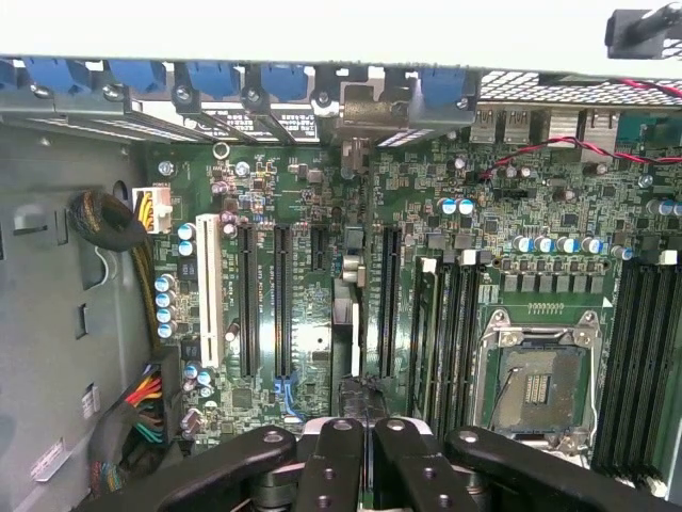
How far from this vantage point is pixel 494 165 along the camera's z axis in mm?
213

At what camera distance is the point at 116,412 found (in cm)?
19.8

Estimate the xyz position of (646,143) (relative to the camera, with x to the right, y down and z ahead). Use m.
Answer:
(0.171, -0.066, 0.232)

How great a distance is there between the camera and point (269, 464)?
3.64 inches

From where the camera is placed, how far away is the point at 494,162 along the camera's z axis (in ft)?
0.766

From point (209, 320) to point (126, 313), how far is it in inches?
1.70

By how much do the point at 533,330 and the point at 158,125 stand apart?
226 mm

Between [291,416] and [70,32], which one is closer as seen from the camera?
[70,32]

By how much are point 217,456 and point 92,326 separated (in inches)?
5.34

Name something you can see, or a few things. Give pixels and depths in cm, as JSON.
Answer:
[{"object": "motherboard", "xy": [308, 320], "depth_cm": 24.7}]

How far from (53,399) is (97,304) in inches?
1.82

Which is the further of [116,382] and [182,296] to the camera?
[182,296]

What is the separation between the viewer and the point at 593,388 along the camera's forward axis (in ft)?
0.851

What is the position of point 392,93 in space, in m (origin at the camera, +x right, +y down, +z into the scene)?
(0.015, -0.048, 0.120)

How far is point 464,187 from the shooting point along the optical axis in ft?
0.774

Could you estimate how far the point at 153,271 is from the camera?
23.9 cm

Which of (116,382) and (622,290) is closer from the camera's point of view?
(116,382)

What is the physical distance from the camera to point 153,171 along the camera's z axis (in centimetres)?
23.1
